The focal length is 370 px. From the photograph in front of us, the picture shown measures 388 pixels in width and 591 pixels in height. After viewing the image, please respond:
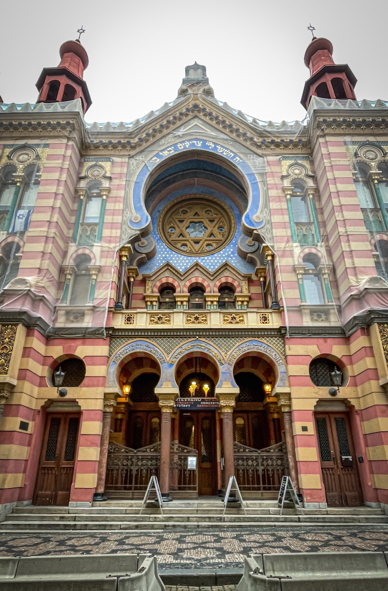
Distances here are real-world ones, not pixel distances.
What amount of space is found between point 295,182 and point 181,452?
1401 cm

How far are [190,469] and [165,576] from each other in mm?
8022

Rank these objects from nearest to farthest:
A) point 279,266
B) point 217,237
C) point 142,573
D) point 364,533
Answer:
point 142,573 → point 364,533 → point 279,266 → point 217,237

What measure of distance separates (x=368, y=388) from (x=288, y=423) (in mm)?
3233

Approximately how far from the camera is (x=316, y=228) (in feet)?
57.2

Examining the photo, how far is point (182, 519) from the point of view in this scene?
11305 millimetres

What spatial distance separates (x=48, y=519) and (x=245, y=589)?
30.7ft

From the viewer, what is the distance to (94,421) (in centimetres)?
1388

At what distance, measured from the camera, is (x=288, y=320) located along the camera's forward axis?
15.4 metres

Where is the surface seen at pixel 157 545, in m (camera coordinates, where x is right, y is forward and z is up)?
(-0.86, 8.58, -5.85)

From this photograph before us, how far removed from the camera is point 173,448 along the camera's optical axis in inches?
568

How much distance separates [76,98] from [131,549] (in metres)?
23.1

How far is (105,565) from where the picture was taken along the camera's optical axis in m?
4.45

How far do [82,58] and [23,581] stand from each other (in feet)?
91.5

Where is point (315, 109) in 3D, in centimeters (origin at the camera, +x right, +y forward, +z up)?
(611, 1834, 930)

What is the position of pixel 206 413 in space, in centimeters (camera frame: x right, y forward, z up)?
(59, 1756, -567)

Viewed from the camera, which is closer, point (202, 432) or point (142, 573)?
point (142, 573)

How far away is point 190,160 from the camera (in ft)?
66.9

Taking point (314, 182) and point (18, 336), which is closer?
point (18, 336)

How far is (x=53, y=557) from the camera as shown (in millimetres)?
4402

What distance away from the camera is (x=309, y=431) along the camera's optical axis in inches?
543

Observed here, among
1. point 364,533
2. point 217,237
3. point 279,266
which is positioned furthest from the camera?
point 217,237

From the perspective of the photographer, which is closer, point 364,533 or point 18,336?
point 364,533
